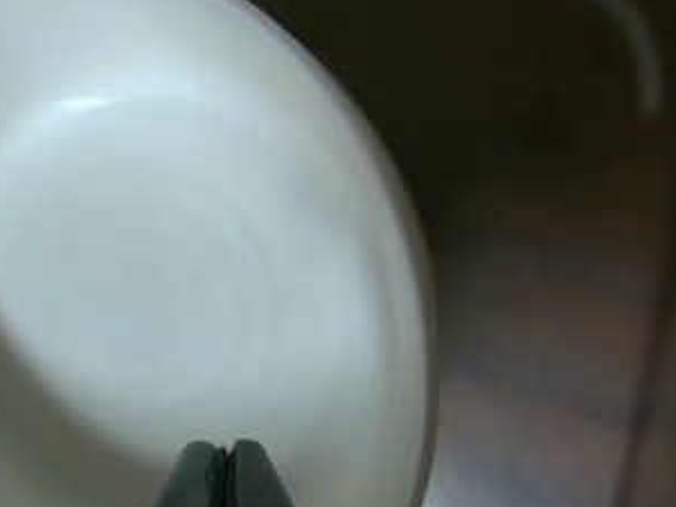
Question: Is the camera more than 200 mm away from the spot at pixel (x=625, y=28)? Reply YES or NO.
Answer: NO

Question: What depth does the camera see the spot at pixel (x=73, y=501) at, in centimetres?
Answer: I'd say 15.7 cm.

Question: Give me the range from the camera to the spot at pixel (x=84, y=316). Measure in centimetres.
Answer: Maybe 15.9 cm.

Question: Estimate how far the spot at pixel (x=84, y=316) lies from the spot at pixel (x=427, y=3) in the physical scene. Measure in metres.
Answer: Straight line: 0.099 m.

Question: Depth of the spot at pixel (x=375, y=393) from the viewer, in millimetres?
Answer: Close to 155 mm.

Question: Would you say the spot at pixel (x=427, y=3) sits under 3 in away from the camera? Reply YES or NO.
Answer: NO

